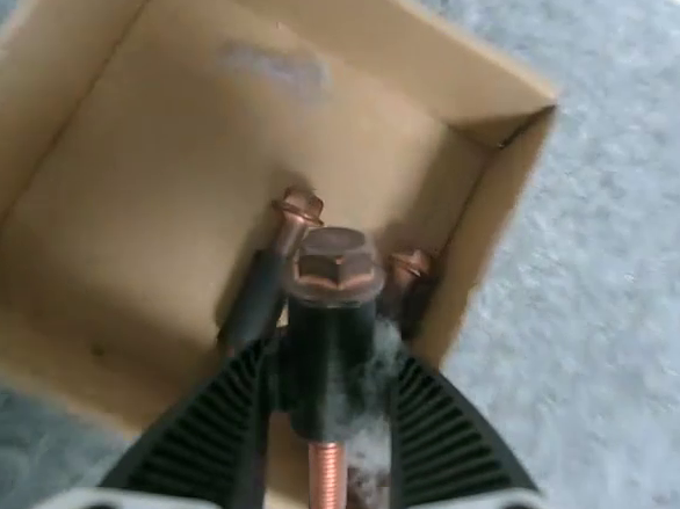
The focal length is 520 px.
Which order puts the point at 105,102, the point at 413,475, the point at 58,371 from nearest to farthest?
1. the point at 413,475
2. the point at 58,371
3. the point at 105,102

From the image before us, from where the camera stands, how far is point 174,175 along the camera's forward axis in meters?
0.203

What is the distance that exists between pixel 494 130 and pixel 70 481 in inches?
7.83

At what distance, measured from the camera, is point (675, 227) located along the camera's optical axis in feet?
0.733

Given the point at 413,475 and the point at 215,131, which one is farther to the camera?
the point at 215,131

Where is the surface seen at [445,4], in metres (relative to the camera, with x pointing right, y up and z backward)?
(0.046, 0.110, -0.227)

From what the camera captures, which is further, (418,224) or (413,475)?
(418,224)

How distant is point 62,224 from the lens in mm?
197

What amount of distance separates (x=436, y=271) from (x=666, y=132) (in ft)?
0.426

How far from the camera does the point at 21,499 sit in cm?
18.4

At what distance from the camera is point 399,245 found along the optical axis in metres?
0.208

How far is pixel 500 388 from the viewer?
0.204 metres

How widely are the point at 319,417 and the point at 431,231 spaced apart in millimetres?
119

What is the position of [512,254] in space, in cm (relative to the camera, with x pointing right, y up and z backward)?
(7.1, 0.0, -21.3)

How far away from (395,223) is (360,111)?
4.8 centimetres

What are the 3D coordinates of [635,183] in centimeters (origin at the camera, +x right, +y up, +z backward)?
(12.9, 3.1, -22.4)

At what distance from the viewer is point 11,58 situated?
15.6cm

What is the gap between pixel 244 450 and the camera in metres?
0.090

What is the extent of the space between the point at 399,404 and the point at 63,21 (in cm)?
15.8

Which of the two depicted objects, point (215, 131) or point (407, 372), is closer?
point (407, 372)

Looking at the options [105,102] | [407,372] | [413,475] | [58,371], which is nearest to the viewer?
[413,475]

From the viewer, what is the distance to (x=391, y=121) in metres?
0.214

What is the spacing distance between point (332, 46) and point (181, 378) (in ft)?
0.452
